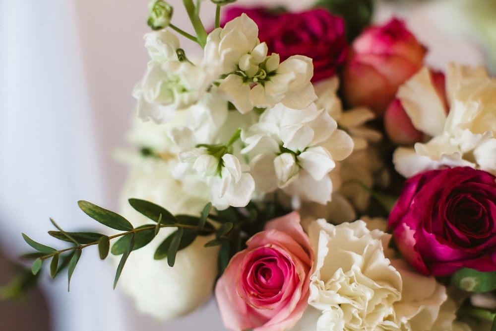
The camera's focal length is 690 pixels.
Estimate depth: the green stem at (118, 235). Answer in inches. about 14.8 in
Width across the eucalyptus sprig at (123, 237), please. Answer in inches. about 1.6 in
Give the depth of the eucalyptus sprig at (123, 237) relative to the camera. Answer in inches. about 15.4 in
